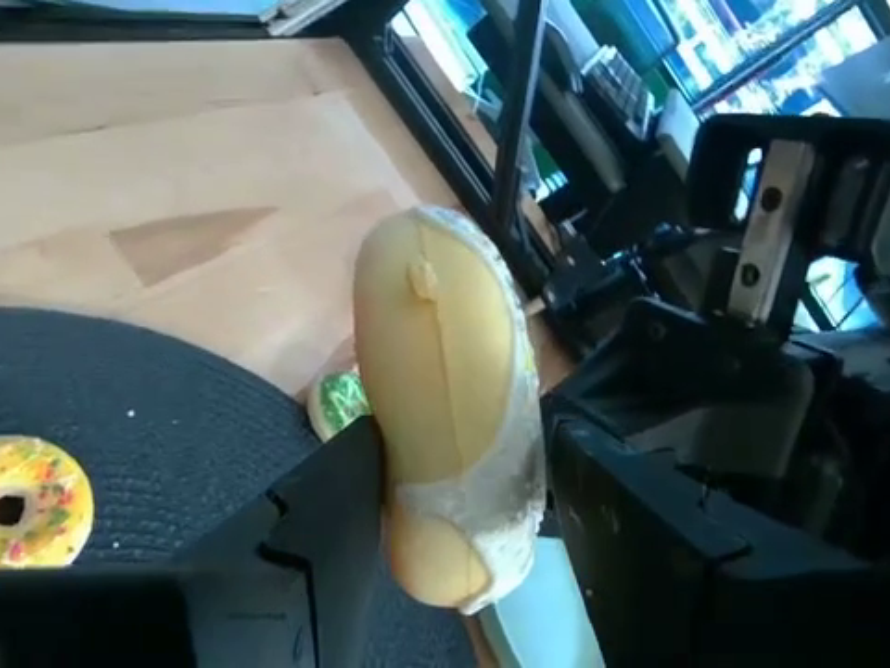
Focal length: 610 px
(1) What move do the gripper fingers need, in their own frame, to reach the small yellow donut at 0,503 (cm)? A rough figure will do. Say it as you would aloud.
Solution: left thirteen centimetres, down five centimetres, forward five centimetres
